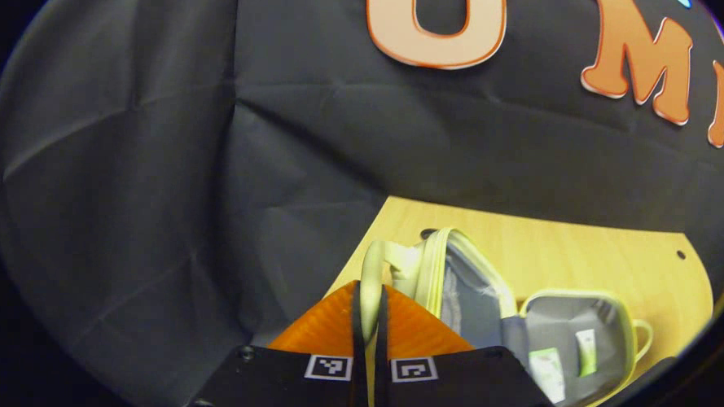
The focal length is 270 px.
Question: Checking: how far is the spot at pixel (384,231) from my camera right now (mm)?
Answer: Approx. 576 millimetres.

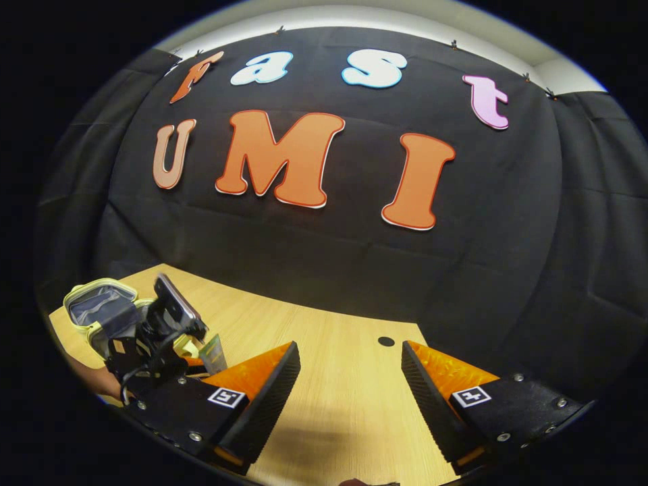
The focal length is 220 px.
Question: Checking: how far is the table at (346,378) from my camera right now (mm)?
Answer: Approx. 438 millimetres.

